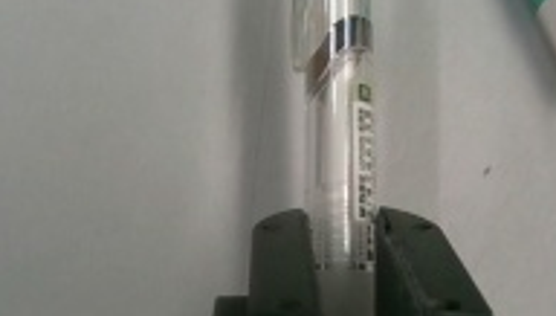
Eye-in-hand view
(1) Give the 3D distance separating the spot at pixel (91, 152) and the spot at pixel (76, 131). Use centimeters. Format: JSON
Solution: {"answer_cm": 0.6}
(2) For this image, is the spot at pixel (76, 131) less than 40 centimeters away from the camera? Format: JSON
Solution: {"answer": true}
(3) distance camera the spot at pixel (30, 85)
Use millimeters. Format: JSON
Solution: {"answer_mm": 152}
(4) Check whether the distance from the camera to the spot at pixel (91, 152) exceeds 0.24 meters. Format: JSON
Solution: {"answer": false}
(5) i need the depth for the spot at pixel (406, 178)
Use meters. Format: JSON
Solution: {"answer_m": 0.150}
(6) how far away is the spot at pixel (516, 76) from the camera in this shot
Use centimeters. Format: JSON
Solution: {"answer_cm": 16.0}
